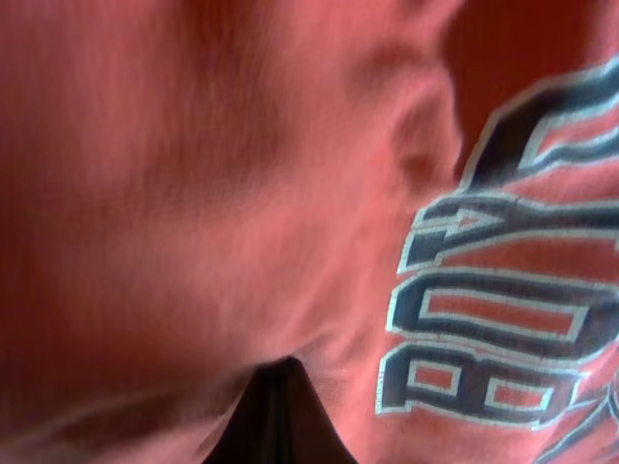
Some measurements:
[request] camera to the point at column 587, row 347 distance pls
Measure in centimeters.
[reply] It's 8.6 cm away.
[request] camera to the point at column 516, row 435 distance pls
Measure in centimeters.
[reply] It's 10.1 cm away.
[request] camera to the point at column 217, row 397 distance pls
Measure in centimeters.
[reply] It's 9.0 cm away.
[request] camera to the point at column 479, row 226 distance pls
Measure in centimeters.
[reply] It's 8.2 cm away.
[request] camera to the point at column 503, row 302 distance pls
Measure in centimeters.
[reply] It's 8.8 cm away.
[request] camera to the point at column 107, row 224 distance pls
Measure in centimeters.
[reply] It's 6.3 cm away.
